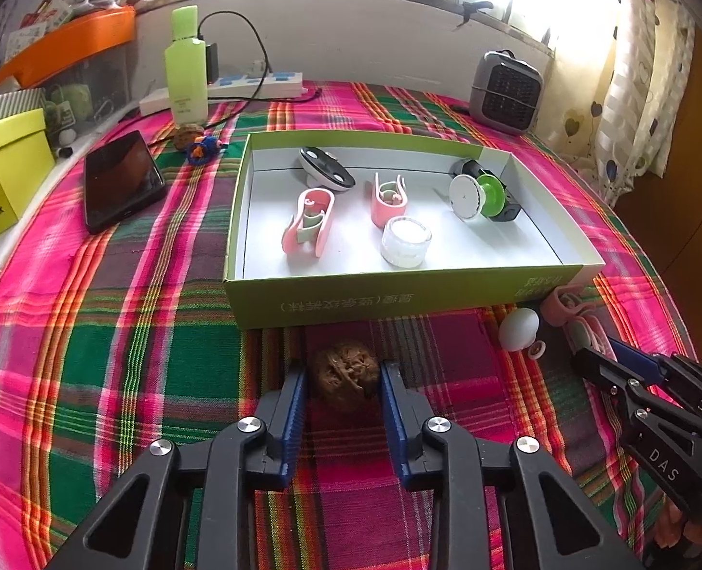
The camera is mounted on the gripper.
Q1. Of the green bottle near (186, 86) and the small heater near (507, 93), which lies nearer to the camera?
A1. The green bottle.

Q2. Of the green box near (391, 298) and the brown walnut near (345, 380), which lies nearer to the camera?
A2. The brown walnut.

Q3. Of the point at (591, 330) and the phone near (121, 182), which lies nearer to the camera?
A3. The point at (591, 330).

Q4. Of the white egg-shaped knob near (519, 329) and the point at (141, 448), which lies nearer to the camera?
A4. The point at (141, 448).

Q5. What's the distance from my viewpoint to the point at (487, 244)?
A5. 7.8 inches.

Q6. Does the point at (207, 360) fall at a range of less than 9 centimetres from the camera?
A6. No.

